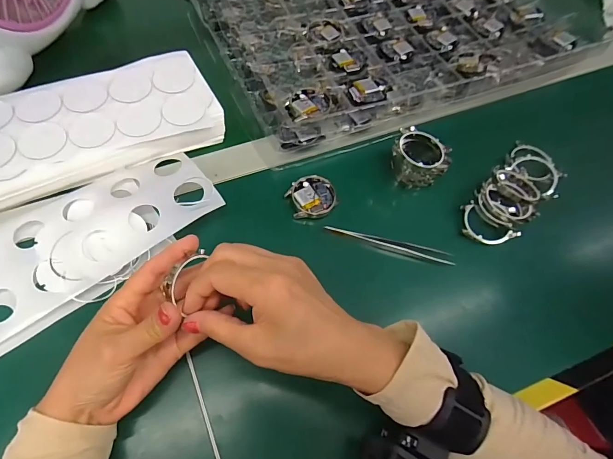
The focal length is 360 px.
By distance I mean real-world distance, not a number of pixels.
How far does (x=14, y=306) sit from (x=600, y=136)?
2.084 feet

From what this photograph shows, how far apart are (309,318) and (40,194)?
11.26 inches

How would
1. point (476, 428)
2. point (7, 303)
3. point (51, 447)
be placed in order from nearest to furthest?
point (51, 447), point (476, 428), point (7, 303)

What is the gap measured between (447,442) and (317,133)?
0.305 meters

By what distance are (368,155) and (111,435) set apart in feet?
1.137

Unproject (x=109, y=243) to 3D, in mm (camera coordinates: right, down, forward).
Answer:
(-179, 13, 307)

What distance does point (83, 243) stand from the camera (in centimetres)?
30.1

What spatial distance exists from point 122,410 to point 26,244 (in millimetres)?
180

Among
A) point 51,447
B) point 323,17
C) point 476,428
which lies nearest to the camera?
point 51,447

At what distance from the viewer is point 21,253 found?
0.957ft

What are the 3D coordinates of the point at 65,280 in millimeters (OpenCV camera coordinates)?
(-208, 44, 288)

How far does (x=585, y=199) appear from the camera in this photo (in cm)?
47.8

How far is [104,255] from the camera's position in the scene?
30.2 cm

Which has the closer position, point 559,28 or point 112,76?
point 112,76

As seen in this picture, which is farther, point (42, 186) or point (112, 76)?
point (112, 76)

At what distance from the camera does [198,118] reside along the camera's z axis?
0.364 metres

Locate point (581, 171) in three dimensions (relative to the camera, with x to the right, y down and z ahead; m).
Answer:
(0.326, -0.070, 0.478)

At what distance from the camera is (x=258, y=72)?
42.8 cm

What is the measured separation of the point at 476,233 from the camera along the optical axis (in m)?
0.380

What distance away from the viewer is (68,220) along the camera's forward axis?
31.0 cm

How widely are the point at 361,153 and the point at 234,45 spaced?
21.2 centimetres

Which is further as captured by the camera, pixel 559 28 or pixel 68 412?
pixel 559 28

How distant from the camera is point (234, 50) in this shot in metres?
0.443
